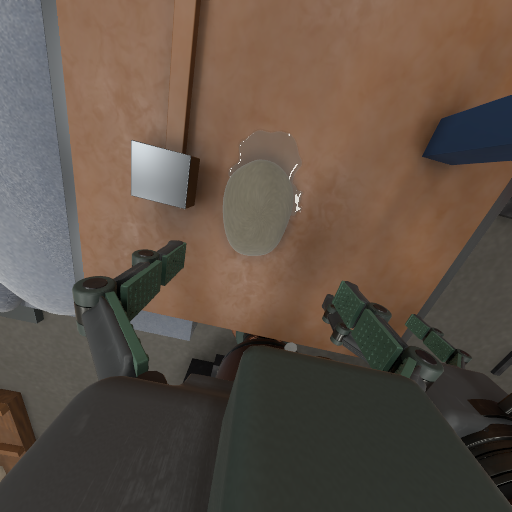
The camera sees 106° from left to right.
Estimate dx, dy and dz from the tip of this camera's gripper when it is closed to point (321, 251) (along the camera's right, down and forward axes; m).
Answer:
(0.161, -0.027, 0.319)

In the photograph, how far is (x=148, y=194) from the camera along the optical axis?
14.96 inches

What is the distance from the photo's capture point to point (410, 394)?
30 millimetres

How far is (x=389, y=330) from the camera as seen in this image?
0.12 m

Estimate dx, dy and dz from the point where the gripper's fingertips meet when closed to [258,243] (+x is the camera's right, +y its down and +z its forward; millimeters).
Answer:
(0, -45, 275)

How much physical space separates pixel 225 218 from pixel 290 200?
5.89 inches

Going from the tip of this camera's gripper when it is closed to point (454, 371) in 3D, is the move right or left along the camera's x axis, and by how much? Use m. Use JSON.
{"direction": "right", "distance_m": 0.189}

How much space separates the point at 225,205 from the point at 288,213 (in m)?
0.14

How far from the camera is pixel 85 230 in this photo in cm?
49.1

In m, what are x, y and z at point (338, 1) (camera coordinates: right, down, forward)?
(0.139, -0.430, 0.325)

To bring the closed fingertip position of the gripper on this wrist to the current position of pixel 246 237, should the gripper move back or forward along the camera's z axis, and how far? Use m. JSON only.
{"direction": "forward", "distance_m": 0.264}

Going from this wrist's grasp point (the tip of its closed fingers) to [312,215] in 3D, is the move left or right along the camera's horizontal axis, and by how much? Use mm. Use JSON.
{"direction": "right", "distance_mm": 129}

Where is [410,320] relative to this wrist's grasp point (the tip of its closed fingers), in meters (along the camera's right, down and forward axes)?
(0.253, 0.092, 0.151)

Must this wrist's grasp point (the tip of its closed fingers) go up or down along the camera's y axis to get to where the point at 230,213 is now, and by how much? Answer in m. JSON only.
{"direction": "up", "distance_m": 0.107}

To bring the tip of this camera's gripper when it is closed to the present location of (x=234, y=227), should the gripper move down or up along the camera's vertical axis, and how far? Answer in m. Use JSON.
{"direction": "up", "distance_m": 0.079}

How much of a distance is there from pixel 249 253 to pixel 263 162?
0.20 metres

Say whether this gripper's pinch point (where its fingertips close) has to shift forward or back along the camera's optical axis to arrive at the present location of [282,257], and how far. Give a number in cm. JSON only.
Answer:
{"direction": "forward", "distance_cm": 32.9}

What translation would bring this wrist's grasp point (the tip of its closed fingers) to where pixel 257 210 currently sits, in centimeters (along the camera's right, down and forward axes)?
(-0.3, -11.1, 23.3)

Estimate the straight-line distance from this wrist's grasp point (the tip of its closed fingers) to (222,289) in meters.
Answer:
0.39

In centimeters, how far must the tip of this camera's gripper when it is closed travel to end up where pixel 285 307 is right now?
41.6
